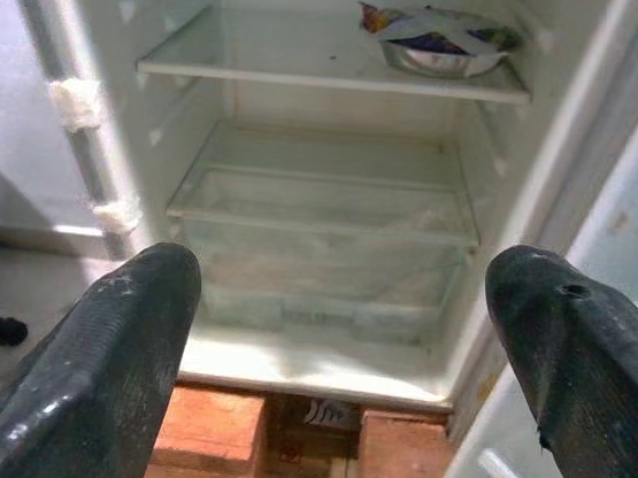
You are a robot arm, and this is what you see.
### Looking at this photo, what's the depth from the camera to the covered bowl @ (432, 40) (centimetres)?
44 cm.

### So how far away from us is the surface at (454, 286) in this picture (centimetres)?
It's roughly 61 cm from the lens.

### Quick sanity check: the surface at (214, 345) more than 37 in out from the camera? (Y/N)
N.

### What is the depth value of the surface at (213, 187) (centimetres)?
Roughly 68 cm from the viewpoint.

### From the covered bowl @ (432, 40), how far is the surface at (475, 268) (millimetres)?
Close to 264 mm.

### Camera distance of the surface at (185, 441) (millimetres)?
629 mm, roughly.

